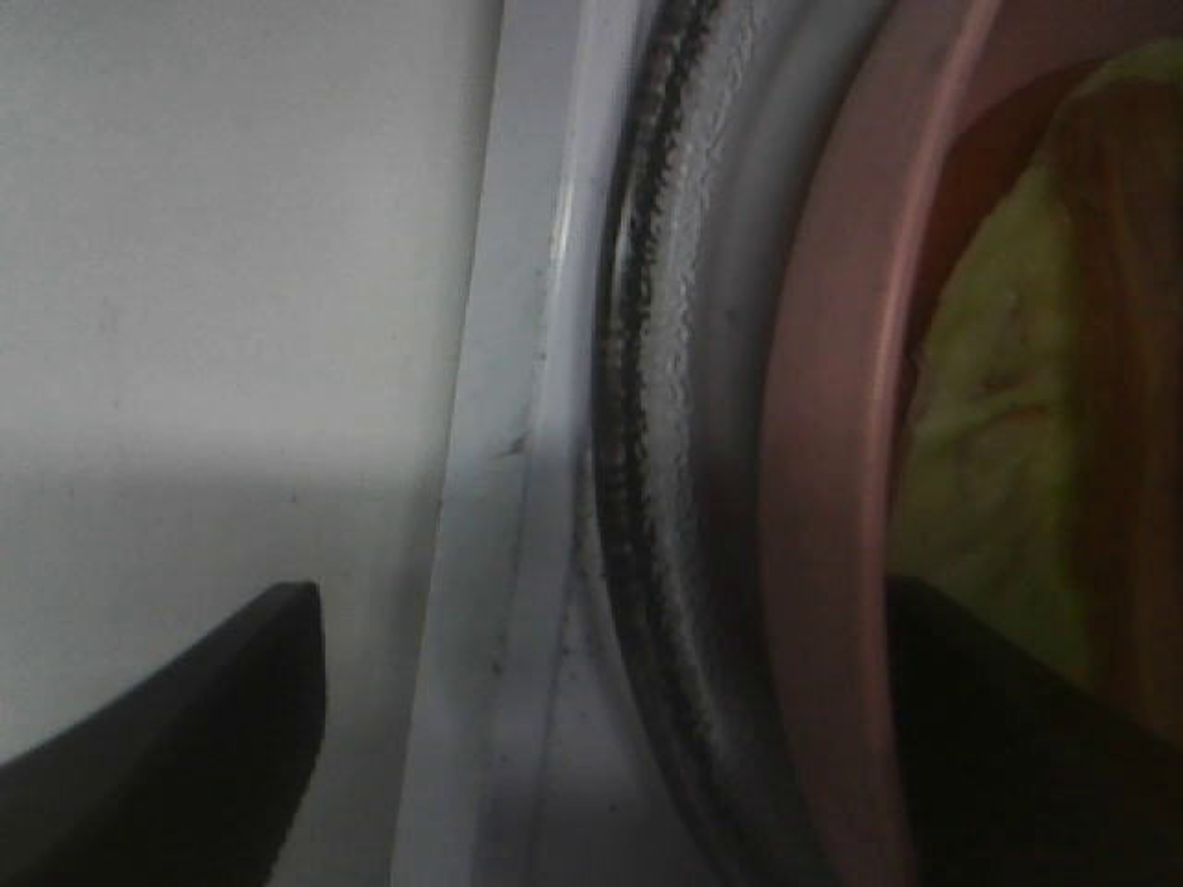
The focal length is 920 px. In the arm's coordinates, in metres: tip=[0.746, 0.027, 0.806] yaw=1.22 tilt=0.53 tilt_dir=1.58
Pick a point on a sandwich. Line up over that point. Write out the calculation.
Sandwich: at (1017, 352)
Where the gripper would land: (568, 628)
Gap right in the picture ≈ 0.062 m
Gap up in the picture ≈ 0.037 m
Picture right, in the arm's axes = (cos(yaw), sin(yaw)) = (cos(1.22), sin(1.22)) = (0.344, 0.939)
Picture up, in the arm's axes = (-sin(yaw), cos(yaw)) = (-0.939, 0.344)
Move = gap right * picture right + gap up * picture up = 0.062 * (0.344, 0.939) + 0.037 * (-0.939, 0.344) = (-0.013, 0.071) m
Goal = tip + move = (0.746, 0.027) + (-0.013, 0.071) = (0.733, 0.098) m
Length of the move = sqrt((-0.013)^2 + 0.071^2) = 0.072 m
Lined up already (within 0.02 m)? 0.072 >= 0.02, so no
